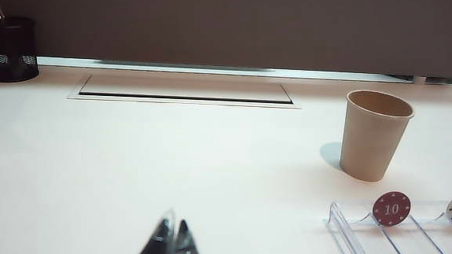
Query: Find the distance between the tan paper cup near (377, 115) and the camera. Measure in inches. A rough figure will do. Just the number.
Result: 15
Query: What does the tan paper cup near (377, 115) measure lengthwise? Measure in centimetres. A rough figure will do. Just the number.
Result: 11
